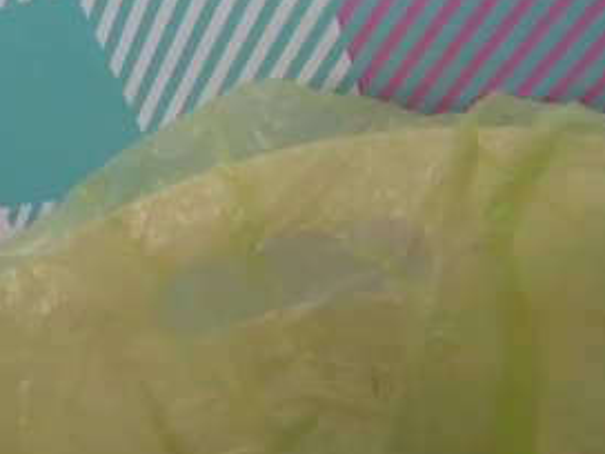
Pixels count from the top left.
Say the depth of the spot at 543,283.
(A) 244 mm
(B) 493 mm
A
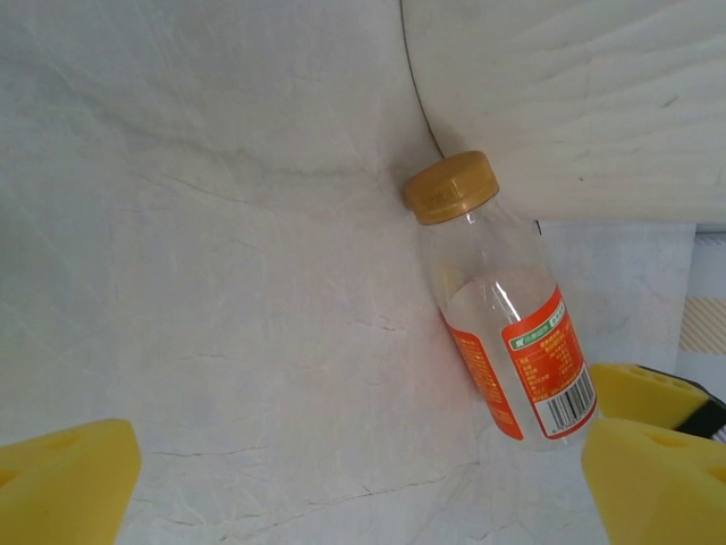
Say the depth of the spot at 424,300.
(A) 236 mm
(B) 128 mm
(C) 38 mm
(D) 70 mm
A
